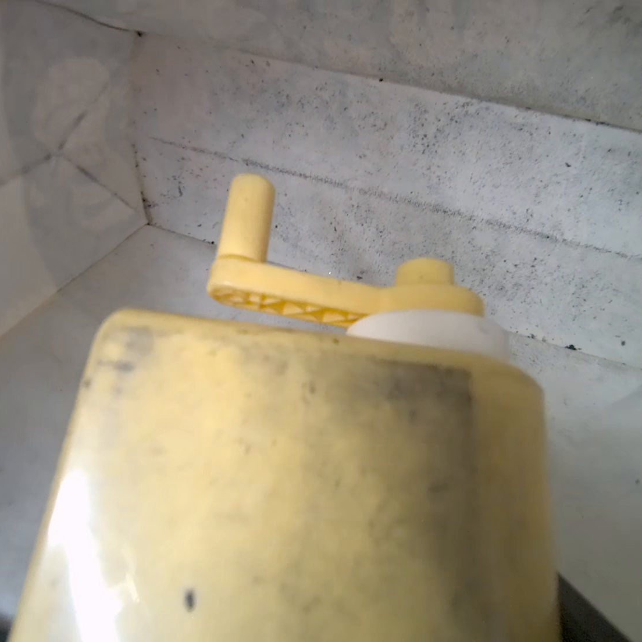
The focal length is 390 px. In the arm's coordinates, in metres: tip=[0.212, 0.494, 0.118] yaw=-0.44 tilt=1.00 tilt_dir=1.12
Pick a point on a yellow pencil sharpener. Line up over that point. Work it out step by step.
Yellow pencil sharpener: at (291, 482)
Where the gripper would land: (308, 564)
Offset right in the image ≈ -0.005 m
Offset up in the image ≈ 0.008 m
Image right, in the arm's axes = (cos(yaw), sin(yaw)) = (cos(-0.44), sin(-0.44)) = (0.905, -0.426)
Image up, in the arm's axes = (-sin(yaw), cos(yaw)) = (0.426, 0.905)
Move = offset right × image right + offset up × image up = -0.005 × (0.905, -0.426) + 0.008 × (0.426, 0.905) = (-0.001, 0.009) m
Target = tip + move = (0.212, 0.494) + (-0.001, 0.009) = (0.211, 0.503) m
Length of the move = √((-0.001)² + 0.009²) = 0.009 m
Lined up to begin with (within 0.02 m)? 0.009 < 0.02, so yes
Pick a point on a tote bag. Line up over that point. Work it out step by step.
Tote bag: at (532, 213)
Where the gripper would land: (308, 564)
Offset right in the image ≈ 0.120 m
Offset up in the image ≈ 0.159 m
Image right, in the arm's axes = (cos(yaw), sin(yaw)) = (cos(-0.44), sin(-0.44)) = (0.905, -0.426)
Image up, in the arm's axes = (-sin(yaw), cos(yaw)) = (0.426, 0.905)
Move = offset right × image right + offset up × image up = 0.120 × (0.905, -0.426) + 0.159 × (0.426, 0.905) = (0.176, 0.093) m
Target = tip + move = (0.212, 0.494) + (0.176, 0.093) = (0.388, 0.587) m
Length of the move = √(0.176² + 0.093²) = 0.199 m
Lined up to begin with (within 0.02 m)? 0.199 ≥ 0.02, so no
